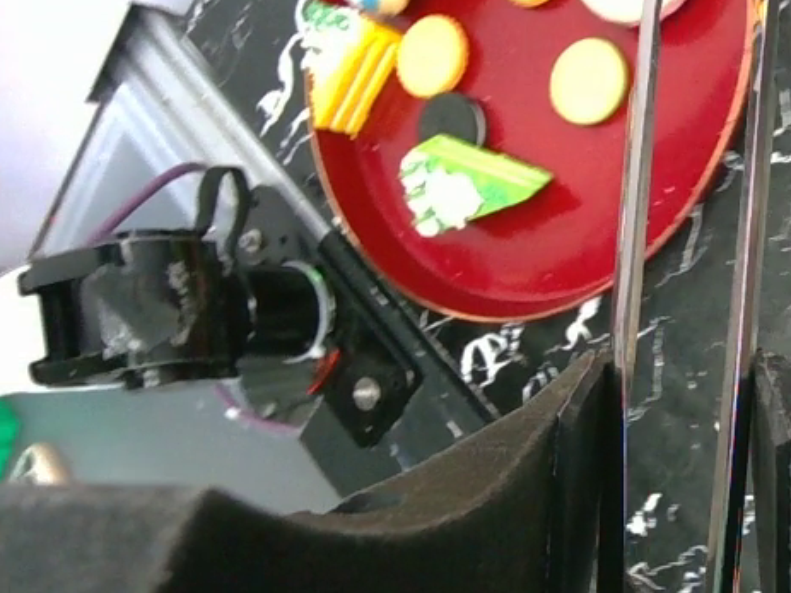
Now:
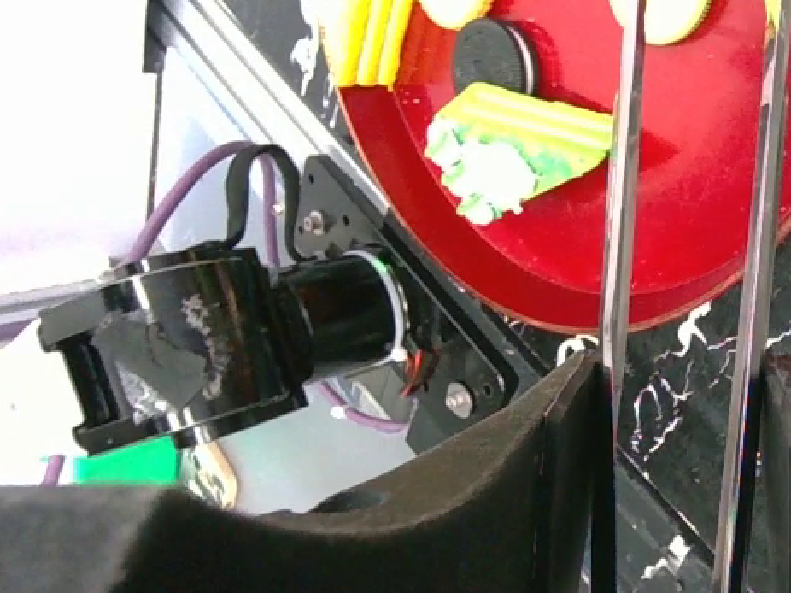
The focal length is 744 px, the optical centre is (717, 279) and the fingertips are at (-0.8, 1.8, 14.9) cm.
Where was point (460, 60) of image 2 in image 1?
[426, 119]
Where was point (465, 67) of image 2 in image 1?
[430, 124]
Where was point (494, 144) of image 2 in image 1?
[455, 174]
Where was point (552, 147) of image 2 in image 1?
[496, 183]
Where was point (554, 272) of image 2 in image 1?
[484, 278]
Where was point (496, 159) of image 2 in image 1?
[452, 186]
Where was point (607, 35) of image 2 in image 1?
[544, 115]
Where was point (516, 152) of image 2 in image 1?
[470, 182]
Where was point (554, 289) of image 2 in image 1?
[476, 293]
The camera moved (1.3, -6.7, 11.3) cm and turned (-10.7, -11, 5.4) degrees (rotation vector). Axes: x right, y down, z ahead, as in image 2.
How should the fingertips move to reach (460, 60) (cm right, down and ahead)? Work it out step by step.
In image 1: (426, 119)
Lens distortion: small
Without the rotation = (426, 119) rotated by (10.7, 11, -5.4) degrees = (550, 2)
Shift in x = 550 - 460 = 90 px
Pixels from centre = 550 - 717 = -167 px
Depth = (focal length * move right - pixels from centre * move ahead) / shift = (744 * 1.3 - (-167) * 11.3) / 90 = (967.2 - (-1887.1)) / 90 = 2854.3 / 90 = 31.7 cm
Right of the camera = (x - centre x) * depth / focal length = (460 - 717) * 31.7 / 744 = -11.0 cm
Down from the camera = (y - centre y) * depth / focal length = (60 - 279) * 31.7 / 744 = -9.3 cm
From the fingertips = (right, down, depth) - fingertips = (-11.0, -9.3, 31.7) - (-0.8, 1.8, 14.9) = (-10.2, -11.1, 16.8) cm
Is that point where the fingertips would close? no
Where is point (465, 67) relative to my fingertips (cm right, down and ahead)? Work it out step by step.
In image 1: (430, 124)
Lens distortion: small
Without the rotation = (430, 124) rotated by (10.7, 11, -5.4) degrees = (554, 6)
Shift in x = 554 - 465 = 89 px
Pixels from centre = 554 - 717 = -163 px
Depth = (focal length * move right - pixels from centre * move ahead) / shift = (744 * 1.3 - (-163) * 11.3) / 89 = (967.2 - (-1841.9)) / 89 = 2809.1 / 89 = 31.6 cm
Right of the camera = (x - centre x) * depth / focal length = (465 - 717) * 31.6 / 744 = -10.7 cm
Down from the camera = (y - centre y) * depth / focal length = (67 - 279) * 31.6 / 744 = -9.0 cm
From the fingertips = (right, down, depth) - fingertips = (-10.7, -9.0, 31.6) - (-0.8, 1.8, 14.9) = (-9.9, -10.8, 16.7) cm
Is that point where the fingertips would close? no
